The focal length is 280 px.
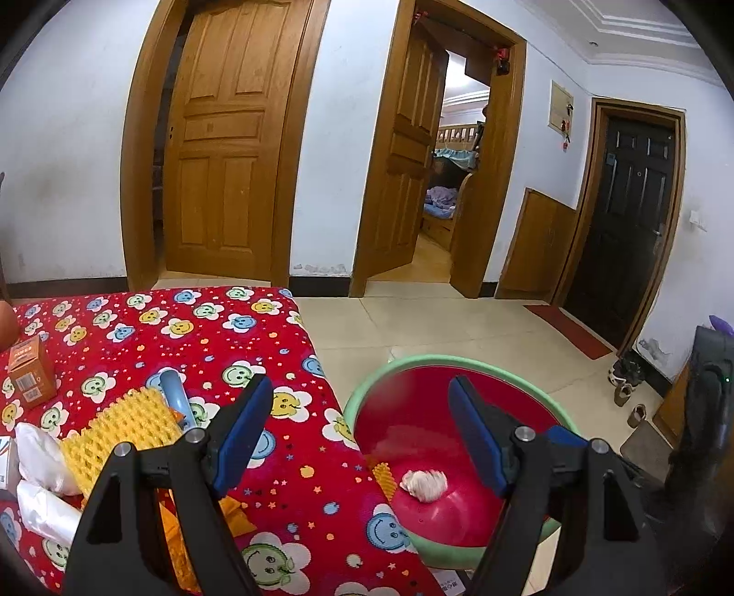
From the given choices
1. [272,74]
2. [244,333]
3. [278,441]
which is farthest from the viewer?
[272,74]

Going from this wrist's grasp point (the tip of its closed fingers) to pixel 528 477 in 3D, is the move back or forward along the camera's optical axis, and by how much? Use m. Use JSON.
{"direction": "back", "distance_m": 0.077}

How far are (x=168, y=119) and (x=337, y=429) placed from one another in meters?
1.986

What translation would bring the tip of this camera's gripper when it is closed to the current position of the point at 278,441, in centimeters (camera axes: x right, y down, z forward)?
(-5.8, 6.0, 4.1)

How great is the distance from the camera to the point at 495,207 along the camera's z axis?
1.674 meters

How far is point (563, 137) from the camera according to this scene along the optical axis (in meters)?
1.492

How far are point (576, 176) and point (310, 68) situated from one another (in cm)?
216.8

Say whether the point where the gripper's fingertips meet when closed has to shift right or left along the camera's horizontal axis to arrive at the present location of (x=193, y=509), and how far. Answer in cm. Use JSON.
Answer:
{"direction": "left", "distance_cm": 4.0}

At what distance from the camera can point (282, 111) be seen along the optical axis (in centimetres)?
122.5

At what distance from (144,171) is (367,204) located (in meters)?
1.292

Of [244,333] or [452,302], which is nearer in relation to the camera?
[244,333]

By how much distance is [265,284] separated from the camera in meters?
1.630

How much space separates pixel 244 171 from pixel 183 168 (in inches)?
16.75

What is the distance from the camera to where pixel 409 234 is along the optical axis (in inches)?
88.52

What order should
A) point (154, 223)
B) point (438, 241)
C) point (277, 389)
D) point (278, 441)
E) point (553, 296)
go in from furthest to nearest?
point (438, 241)
point (553, 296)
point (154, 223)
point (277, 389)
point (278, 441)

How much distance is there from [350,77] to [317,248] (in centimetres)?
94.3

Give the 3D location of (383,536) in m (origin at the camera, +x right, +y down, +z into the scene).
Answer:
(0.012, 0.133, 0.121)

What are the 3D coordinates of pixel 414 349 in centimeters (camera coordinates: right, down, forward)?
(24.2, 21.5, 129.9)

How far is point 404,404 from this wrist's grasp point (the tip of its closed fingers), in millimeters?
220

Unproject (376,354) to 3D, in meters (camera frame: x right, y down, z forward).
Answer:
(0.057, 0.222, 1.220)

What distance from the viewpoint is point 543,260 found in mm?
1990

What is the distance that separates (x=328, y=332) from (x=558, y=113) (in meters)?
2.301

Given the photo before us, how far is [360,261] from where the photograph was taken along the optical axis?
158.7 centimetres

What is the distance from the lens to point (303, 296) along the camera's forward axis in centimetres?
158.3

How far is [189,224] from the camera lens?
4.842 ft

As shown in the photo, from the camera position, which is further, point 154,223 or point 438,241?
point 438,241

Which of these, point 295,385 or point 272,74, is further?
point 272,74
